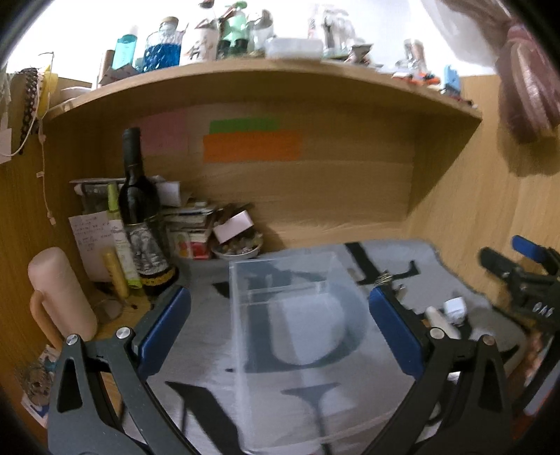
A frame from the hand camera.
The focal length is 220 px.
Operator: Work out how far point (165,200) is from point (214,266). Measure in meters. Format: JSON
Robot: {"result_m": 0.15}
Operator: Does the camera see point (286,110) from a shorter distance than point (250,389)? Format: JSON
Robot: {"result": false}
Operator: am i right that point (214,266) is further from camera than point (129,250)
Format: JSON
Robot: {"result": true}
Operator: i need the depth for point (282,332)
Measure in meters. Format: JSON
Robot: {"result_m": 0.28}
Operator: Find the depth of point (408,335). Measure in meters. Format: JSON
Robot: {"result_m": 0.06}
